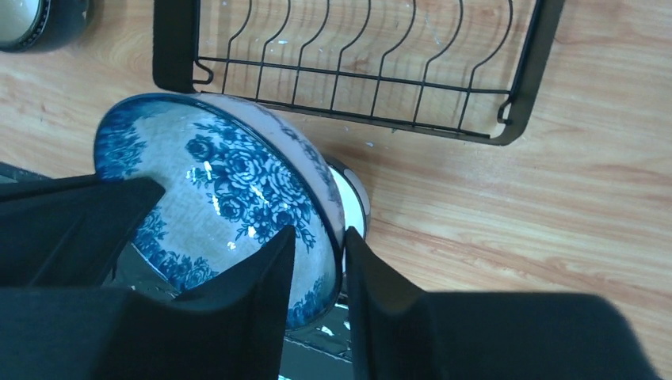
Operator: What forward distance along the gripper's axis separates the fingertips from the blue flowered bowl @ (236,165), in millimetres? Use a full sentence.
Robot: The forward distance from the fingertips along the tool axis to the blue flowered bowl @ (236,165) is 36 millimeters.
Operator: Please check if the fingers are aligned to the blue flowered bowl @ (236,165) within 30 millimeters. Reply YES or NO.
Robot: NO.
